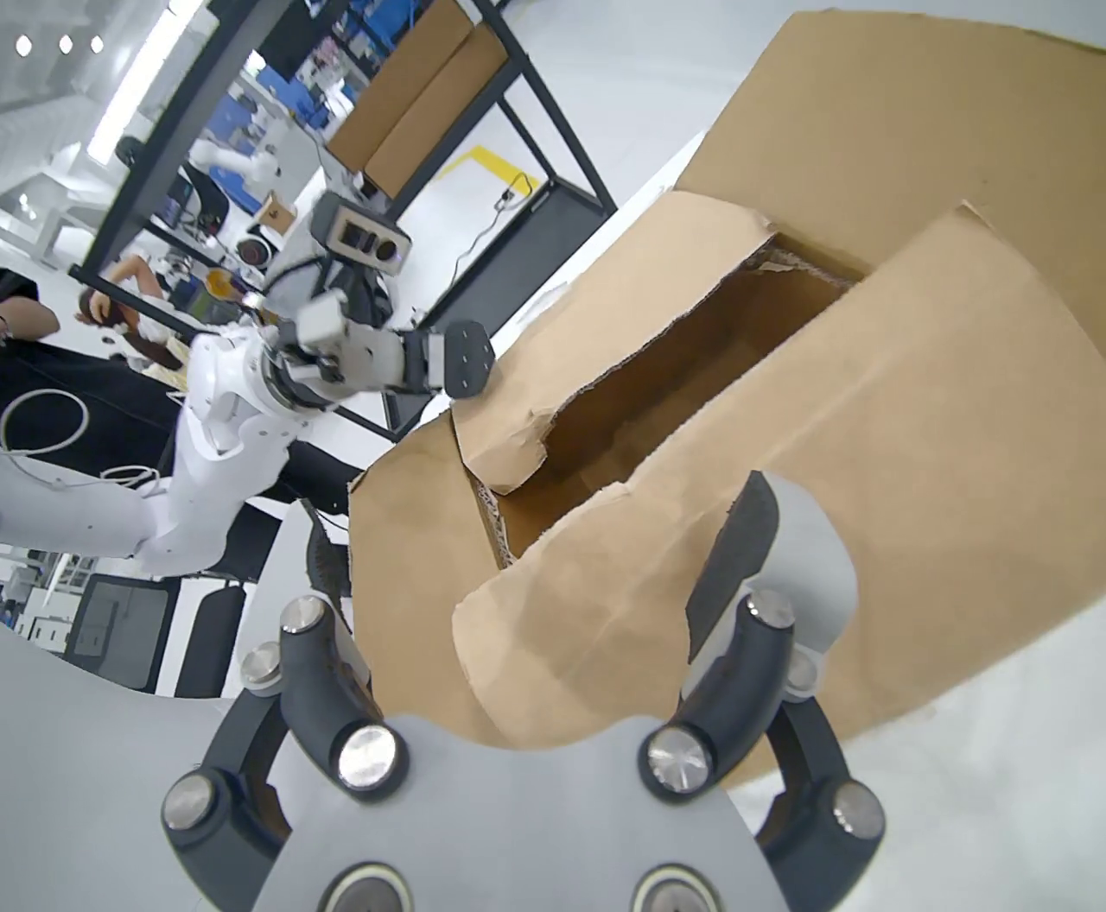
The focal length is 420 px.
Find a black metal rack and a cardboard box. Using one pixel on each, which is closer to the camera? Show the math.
Black metal rack: at (558, 217), depth ≈ 102.1 cm
Cardboard box: at (481, 55), depth ≈ 66.5 cm
Compare the depths: 66.5 < 102.1
Closer: cardboard box
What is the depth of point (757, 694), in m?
0.062
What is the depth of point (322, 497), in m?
0.925
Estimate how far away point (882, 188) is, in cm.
18.0
